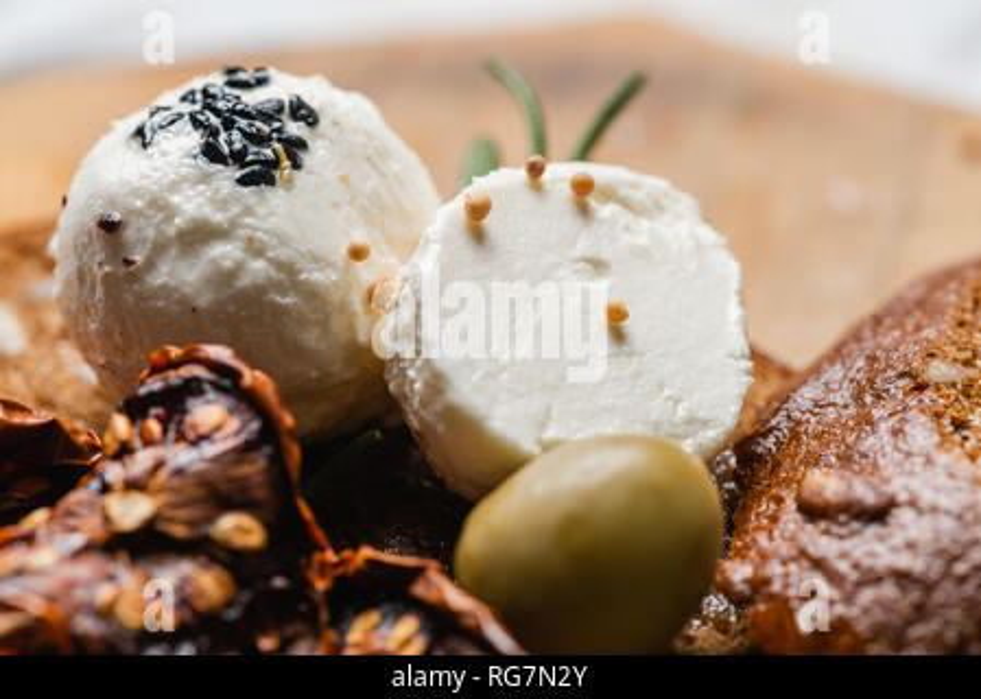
The width across the green olive works out to 20 millimeters.
The white cheese ball at x=245, y=250 lies at a distance from the green olive at x=595, y=547 of about 40 millimeters.
The white cheese ball at x=245, y=250 is approximately 30 millimeters in width.
From the lens, the green olive is about 116 millimeters away.
